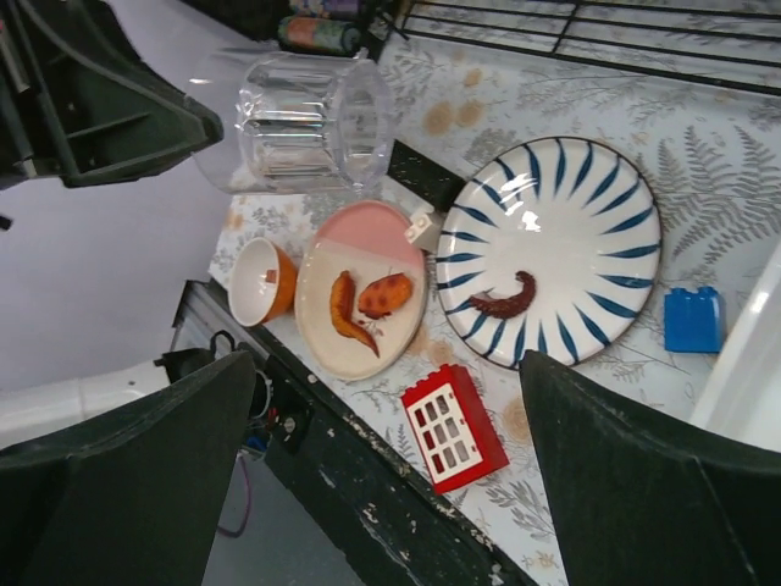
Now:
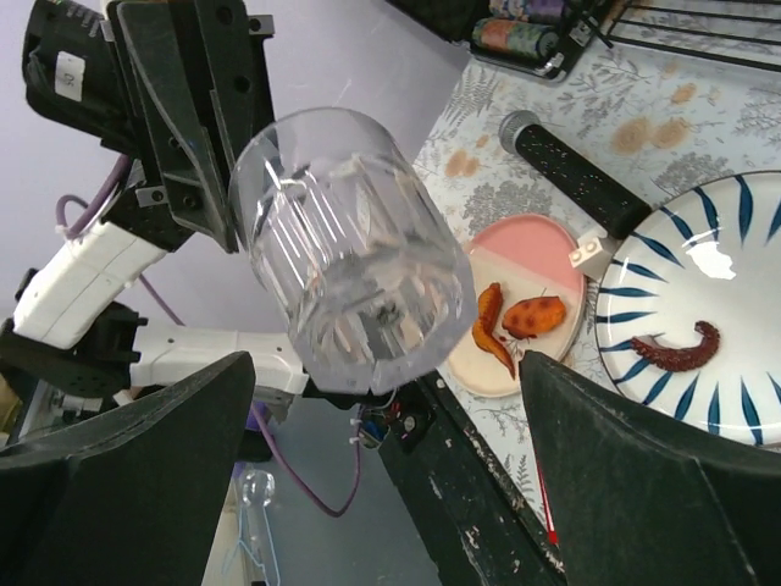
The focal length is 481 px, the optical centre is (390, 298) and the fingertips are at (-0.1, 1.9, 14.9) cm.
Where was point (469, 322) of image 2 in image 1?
[327, 313]
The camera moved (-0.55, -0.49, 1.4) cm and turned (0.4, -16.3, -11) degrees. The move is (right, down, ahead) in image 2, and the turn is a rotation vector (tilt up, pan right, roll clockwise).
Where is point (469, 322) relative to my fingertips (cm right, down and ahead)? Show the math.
Same point in image 1: (327, 313)
Lens distortion: small
With the camera's turn undone = (327, 313) rotated by (-0.4, 16.3, 11) degrees = (462, 317)
Disparity in x = 462 - 469 = -7 px, too small to triangulate
Depth by eye ≈ 16.7 cm
Right of the camera = (x - centre x) * depth / focal length = (469 - 390) * 16.7 / 481 = 2.7 cm
Down from the camera = (y - centre y) * depth / focal length = (322 - 298) * 16.7 / 481 = 0.8 cm
From the fingertips = (right, down, depth) - fingertips = (2.7, 0.8, 16.7) - (-0.1, 1.9, 14.9) = (2.8, -1.1, 1.8) cm
If I closed now, would that point be between the fingertips? no
